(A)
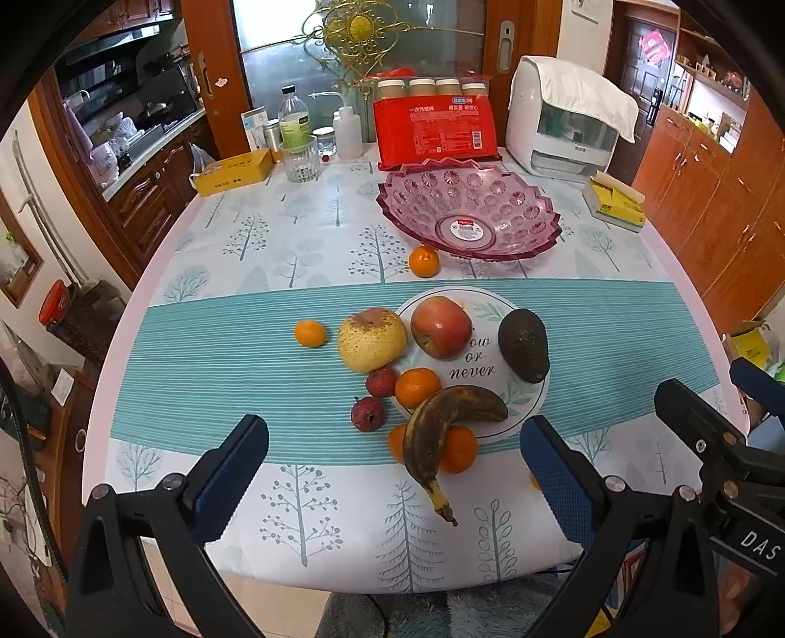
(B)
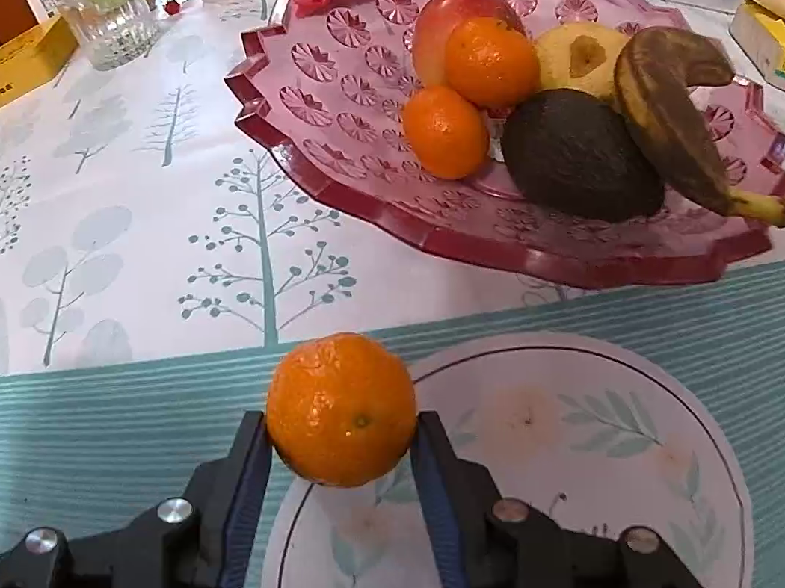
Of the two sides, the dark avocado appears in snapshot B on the right.
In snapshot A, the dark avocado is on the right.
